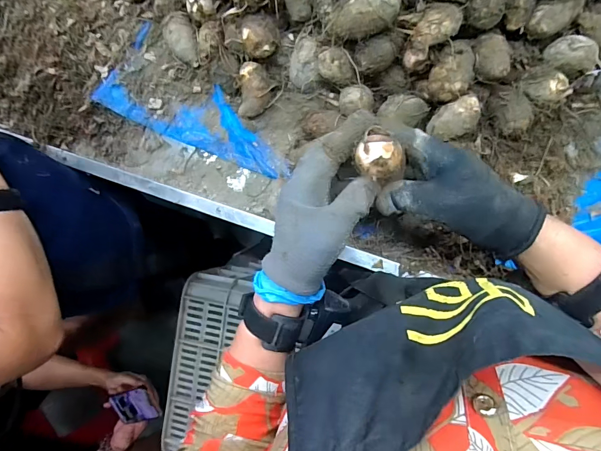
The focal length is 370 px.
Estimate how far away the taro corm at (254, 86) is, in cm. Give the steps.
Edge pixels: (253, 61), (251, 118)
Real size ≈ 7.4 cm
Apparent size = sqrt((253 - 251)^2 + (118 - 61)^2) = 57 px
Distance from the camera = focal length * real size / apparent size = 370 * 7.4 / 57 = 48.0 cm
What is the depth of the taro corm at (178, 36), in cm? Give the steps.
Edge pixels: (180, 11), (191, 66)
Real size ≈ 7.5 cm
Apparent size = sqrt((191 - 180)^2 + (66 - 11)^2) = 56 px
Distance from the camera = focal length * real size / apparent size = 370 * 7.5 / 56 = 49.6 cm
